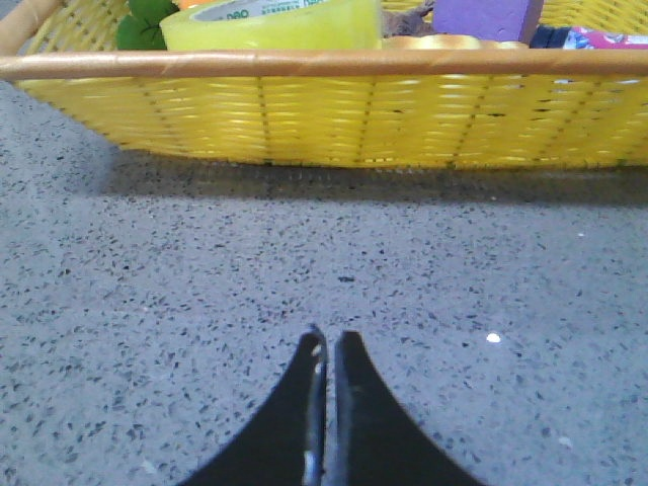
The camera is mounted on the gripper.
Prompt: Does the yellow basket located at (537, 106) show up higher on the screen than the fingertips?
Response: yes

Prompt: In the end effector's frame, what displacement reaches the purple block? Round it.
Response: right: 12 centimetres, up: 9 centimetres and forward: 25 centimetres

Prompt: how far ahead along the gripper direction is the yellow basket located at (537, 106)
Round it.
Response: approx. 11 centimetres

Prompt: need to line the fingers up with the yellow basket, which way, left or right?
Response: right

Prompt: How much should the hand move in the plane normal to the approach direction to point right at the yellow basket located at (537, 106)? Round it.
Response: right: 9 centimetres and up: 5 centimetres

